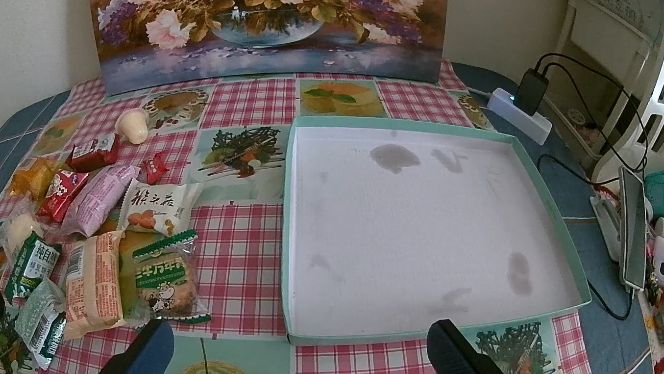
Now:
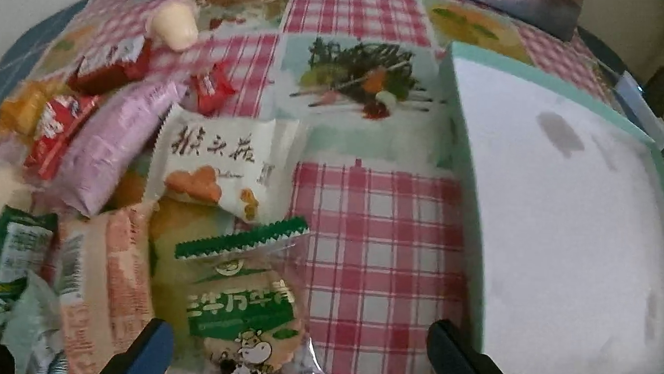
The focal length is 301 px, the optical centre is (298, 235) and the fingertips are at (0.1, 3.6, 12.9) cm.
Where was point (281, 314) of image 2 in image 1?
[179, 273]
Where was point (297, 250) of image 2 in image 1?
[195, 250]
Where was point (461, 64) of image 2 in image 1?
[302, 131]
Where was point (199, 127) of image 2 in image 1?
[146, 190]
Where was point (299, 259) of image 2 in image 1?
[196, 255]
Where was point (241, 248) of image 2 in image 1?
[163, 247]
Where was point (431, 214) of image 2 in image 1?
[272, 224]
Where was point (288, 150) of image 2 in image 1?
[191, 198]
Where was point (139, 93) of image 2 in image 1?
[113, 171]
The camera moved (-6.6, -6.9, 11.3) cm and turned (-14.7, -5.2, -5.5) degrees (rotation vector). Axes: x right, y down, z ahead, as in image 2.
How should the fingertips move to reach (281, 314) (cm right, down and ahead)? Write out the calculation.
Same point in image 1: (179, 273)
Lens distortion: small
With the camera's turn undone = (179, 273) rotated by (14.7, 5.2, 5.5) degrees = (210, 185)
Parallax in y = 185 - 314 = -129 px
Pixels from centre = 185 - 235 = -50 px
Depth = (focal length * move down - pixels from centre * move ahead) / parallax = (301 * (-6.9) - (-50) * 11.3) / (-129) = (-2076.9 - (-565)) / (-129) = -1511.9 / (-129) = 11.7 cm
Right of the camera = (x - centre x) * depth / focal length = (281 - 298) * 11.7 / 301 = -0.7 cm
Down from the camera = (y - centre y) * depth / focal length = (314 - 235) * 11.7 / 301 = 3.1 cm
From the fingertips = (right, down, depth) - fingertips = (-0.7, 3.1, 11.7) - (0.1, 3.6, 12.9) = (-0.8, -0.5, -1.2) cm
Between the fingers? yes
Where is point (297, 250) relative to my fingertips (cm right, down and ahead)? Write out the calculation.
Same point in image 1: (195, 250)
Lens distortion: small
With the camera's turn undone = (195, 250) rotated by (14.7, 5.2, 5.5) degrees = (225, 164)
Parallax in y = 164 - 250 = -86 px
Pixels from centre = 164 - 235 = -71 px
Depth = (focal length * move down - pixels from centre * move ahead) / parallax = (301 * (-6.9) - (-71) * 11.3) / (-86) = (-2076.9 - (-802.3)) / (-86) = -1274.6 / (-86) = 14.8 cm
Right of the camera = (x - centre x) * depth / focal length = (297 - 298) * 14.8 / 301 = 0.0 cm
Down from the camera = (y - centre y) * depth / focal length = (250 - 235) * 14.8 / 301 = 0.7 cm
From the fingertips = (right, down, depth) - fingertips = (0.0, 0.7, 14.8) - (0.1, 3.6, 12.9) = (-0.1, -2.9, 1.9) cm
Between the fingers? no
